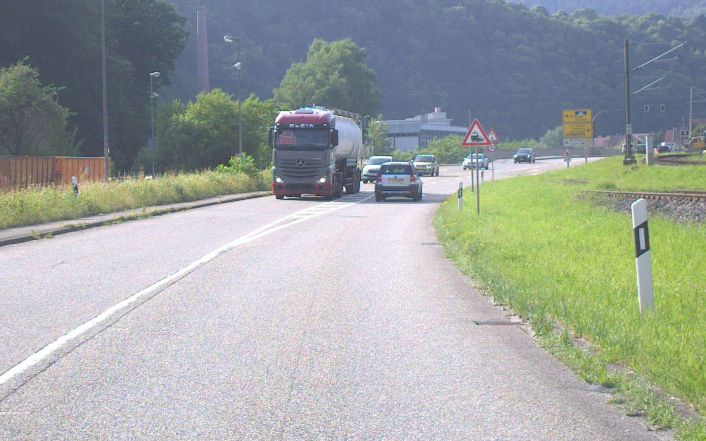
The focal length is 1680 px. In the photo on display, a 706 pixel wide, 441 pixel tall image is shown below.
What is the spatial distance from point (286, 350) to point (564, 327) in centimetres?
276

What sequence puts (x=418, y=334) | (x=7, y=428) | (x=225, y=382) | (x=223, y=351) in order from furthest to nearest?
1. (x=418, y=334)
2. (x=223, y=351)
3. (x=225, y=382)
4. (x=7, y=428)

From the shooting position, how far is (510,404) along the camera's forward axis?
35.7 ft

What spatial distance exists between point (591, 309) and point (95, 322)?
4.88 metres

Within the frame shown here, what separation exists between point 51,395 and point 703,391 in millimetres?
4276

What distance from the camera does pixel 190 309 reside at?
18.0 m

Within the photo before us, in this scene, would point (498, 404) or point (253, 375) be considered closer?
point (498, 404)

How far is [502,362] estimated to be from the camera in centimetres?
1334

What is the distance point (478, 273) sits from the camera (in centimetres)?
2399

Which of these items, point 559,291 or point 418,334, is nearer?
point 418,334

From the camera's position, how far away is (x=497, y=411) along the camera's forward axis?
10658mm

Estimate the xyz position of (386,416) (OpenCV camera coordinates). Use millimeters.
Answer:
(207, 1209, 10473)

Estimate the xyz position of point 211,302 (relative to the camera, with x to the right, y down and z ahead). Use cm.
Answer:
(-158, 92, 1879)

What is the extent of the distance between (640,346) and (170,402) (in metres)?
3.59

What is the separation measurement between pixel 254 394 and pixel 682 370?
9.44ft

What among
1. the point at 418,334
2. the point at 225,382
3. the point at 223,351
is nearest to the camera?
the point at 225,382

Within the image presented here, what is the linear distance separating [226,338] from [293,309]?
318 centimetres

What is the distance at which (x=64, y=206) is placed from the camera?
42.9 m

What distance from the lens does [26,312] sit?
57.4 feet

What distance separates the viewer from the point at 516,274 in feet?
67.5

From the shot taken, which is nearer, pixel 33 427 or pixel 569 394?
pixel 33 427

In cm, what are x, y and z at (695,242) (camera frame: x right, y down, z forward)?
(507, 32, 2503)

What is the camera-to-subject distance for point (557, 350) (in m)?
14.2
